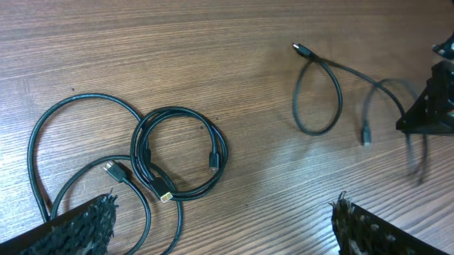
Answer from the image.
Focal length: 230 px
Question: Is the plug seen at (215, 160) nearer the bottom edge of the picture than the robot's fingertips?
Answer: No.

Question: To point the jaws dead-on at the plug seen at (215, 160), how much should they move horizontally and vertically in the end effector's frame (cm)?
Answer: You'd move 1.5 centimetres left and 9.5 centimetres down.

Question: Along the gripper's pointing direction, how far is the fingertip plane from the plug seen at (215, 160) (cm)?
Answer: The plug seen at (215, 160): 17.7 centimetres.

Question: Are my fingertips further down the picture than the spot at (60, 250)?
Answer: No.

